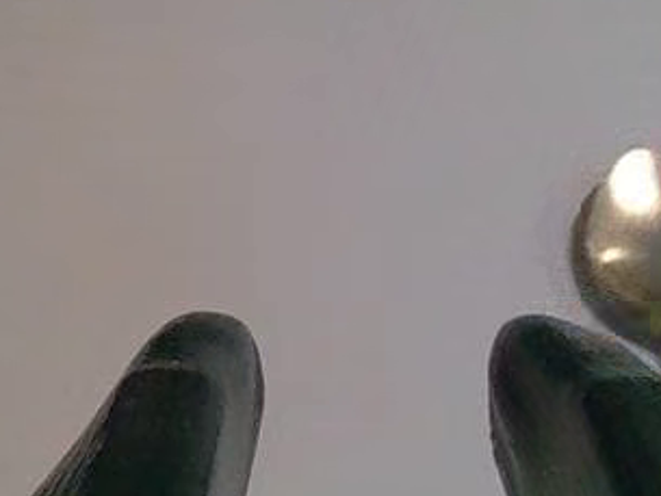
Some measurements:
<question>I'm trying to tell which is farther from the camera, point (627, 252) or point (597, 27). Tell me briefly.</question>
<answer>For point (627, 252) versus point (597, 27), the deeper object is point (597, 27).</answer>
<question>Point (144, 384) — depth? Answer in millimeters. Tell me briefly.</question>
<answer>The z-distance from the camera to point (144, 384) is 77 millimeters.</answer>
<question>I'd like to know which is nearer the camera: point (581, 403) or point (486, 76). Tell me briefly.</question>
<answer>Of point (581, 403) and point (486, 76), the lower depth value goes to point (581, 403).</answer>
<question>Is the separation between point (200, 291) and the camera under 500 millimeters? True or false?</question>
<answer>True.</answer>
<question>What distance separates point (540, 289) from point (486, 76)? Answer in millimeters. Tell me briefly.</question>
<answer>The distance of point (540, 289) from point (486, 76) is about 105 millimeters.</answer>
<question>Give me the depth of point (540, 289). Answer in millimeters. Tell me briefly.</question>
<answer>Looking through the camera, point (540, 289) is about 264 millimeters away.</answer>
